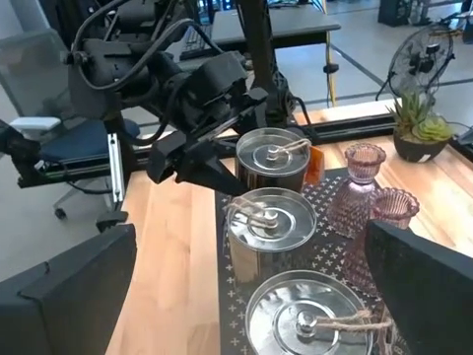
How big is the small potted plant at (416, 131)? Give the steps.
True size ≈ 13.1 cm
Endpoints: (394, 106), (437, 155)
Size in pixels = √((437 − 394)² + (155 − 106)²) = 65 px
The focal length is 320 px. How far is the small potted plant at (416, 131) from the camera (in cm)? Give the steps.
Depth = focal length × true size ÷ size in pixels = 320 × 13.1 ÷ 65 = 64.5 cm
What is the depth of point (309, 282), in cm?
21.9
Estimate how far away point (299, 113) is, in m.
0.927
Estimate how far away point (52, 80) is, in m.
1.970
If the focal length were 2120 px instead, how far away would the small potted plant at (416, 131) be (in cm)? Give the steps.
Depth = focal length × true size ÷ size in pixels = 2120 × 13.1 ÷ 65 = 427.3 cm
